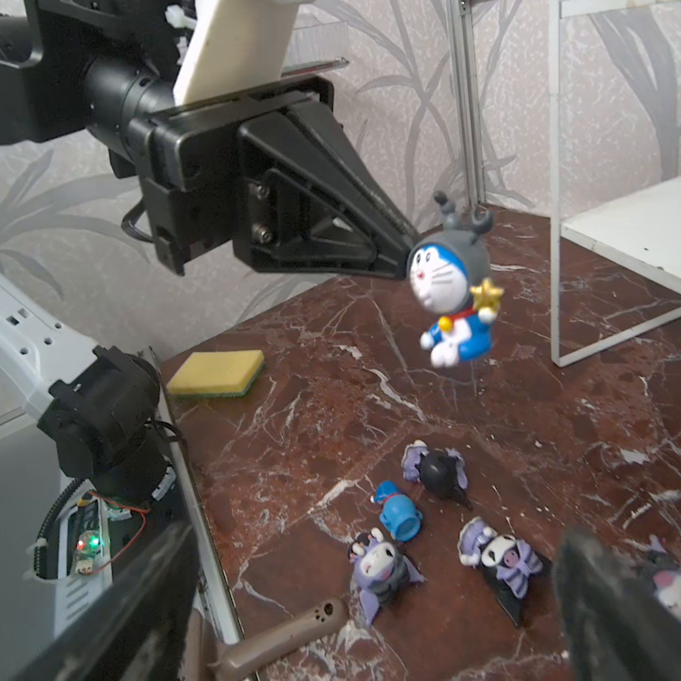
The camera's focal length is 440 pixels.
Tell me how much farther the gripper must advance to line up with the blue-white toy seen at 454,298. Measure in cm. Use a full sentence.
The approach-axis offset between the TCP and the blue-white toy seen at 454,298 is 6.9 cm.

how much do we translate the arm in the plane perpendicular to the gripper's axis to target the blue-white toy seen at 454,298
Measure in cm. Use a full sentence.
Lining the jaws up with the blue-white toy seen at 454,298 requires a translation of 3.0 cm to the right and 1.9 cm up.

